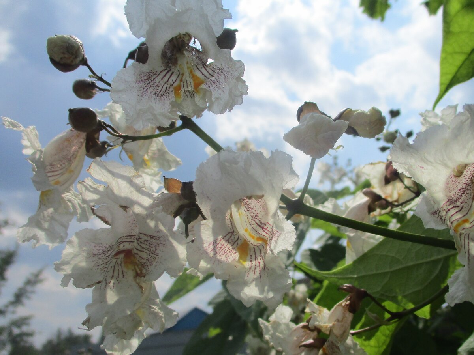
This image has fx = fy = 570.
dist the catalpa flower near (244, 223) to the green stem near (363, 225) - 4.2 centimetres
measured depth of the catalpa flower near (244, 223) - 17.8 centimetres
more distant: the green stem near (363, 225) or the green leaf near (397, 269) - the green leaf
